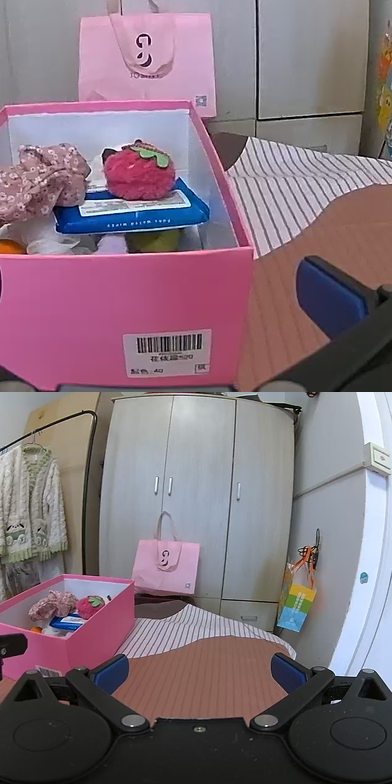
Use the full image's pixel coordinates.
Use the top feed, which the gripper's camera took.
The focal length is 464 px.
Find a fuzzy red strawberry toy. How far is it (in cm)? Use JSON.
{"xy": [139, 173], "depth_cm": 37.3}
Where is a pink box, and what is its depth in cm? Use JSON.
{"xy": [77, 315], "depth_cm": 23.6}
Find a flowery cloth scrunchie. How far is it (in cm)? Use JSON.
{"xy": [40, 188], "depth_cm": 32.6}
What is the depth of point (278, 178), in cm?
55.6
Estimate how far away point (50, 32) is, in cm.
112.4
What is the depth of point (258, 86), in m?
1.216
